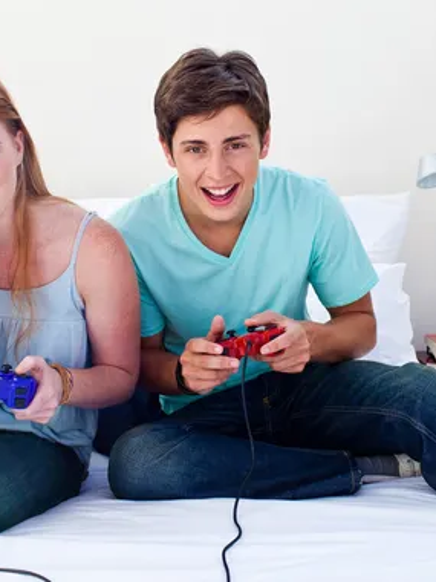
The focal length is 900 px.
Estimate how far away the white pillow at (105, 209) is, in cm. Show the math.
Edges: (72, 201), (130, 201)
True size ≈ 12.9 cm
Size in pixels = 130 − 72 = 58 px
Distance = focal length × true size ÷ size in pixels = 900 × 12.9 ÷ 58 = 200.2 cm
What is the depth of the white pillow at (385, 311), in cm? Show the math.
Edges: (307, 312), (410, 312)
True size ≈ 21.3 cm
Size in pixels = 410 − 307 = 103 px
Distance = focal length × true size ÷ size in pixels = 900 × 21.3 ÷ 103 = 186.1 cm
